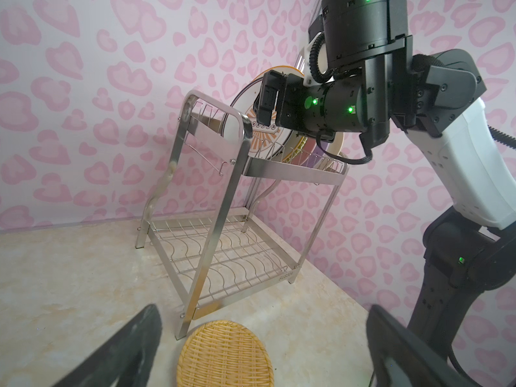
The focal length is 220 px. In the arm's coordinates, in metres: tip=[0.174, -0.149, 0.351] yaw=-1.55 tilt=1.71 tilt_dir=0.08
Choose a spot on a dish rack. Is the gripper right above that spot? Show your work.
Dish rack: pixel (281, 171)
Going straight down, the gripper lands: below the picture
Offset right in the picture ≈ 0.035 m
Offset up in the picture ≈ 0.307 m
Picture right, in the arm's axes = (cos(yaw), sin(yaw)) = (cos(-1.55), sin(-1.55)) = (0.021, -1.000)
Picture up, in the arm's axes = (-sin(yaw), cos(yaw)) = (1.000, 0.021)
Move = offset right * picture right + offset up * picture up = 0.035 * (0.021, -1.000) + 0.307 * (1.000, 0.021) = (0.308, -0.029) m
Target = tip + move = (0.174, -0.149) + (0.308, -0.029) = (0.482, -0.178) m
Distance to move = sqrt(0.308^2 + (-0.029)^2) = 0.309 m
Lined up (within 0.02 m)? 0.309 >= 0.02, so no
